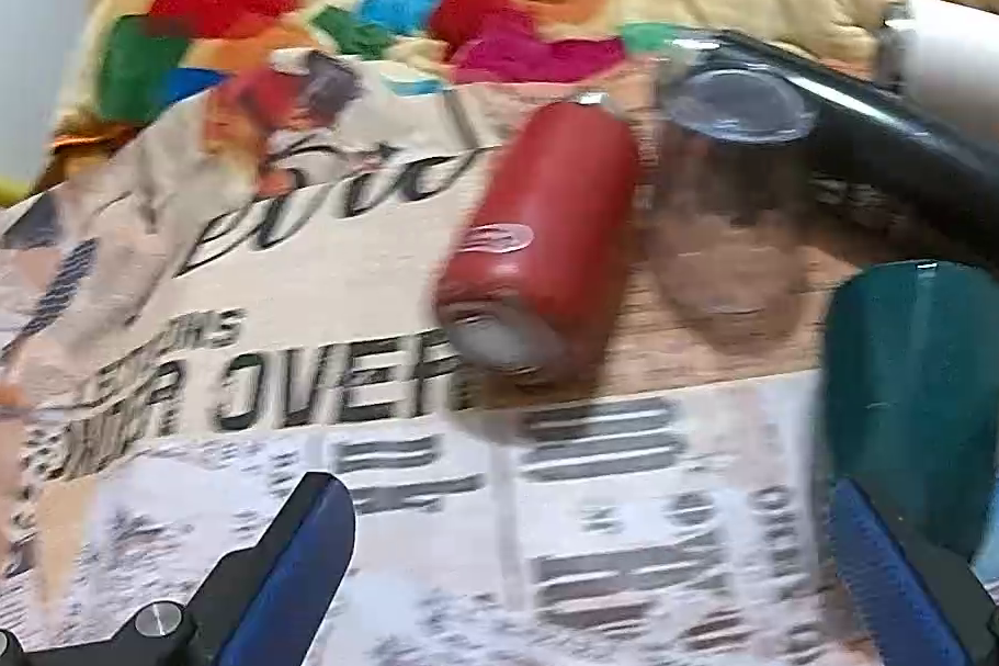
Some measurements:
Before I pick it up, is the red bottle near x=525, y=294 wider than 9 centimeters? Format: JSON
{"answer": false}
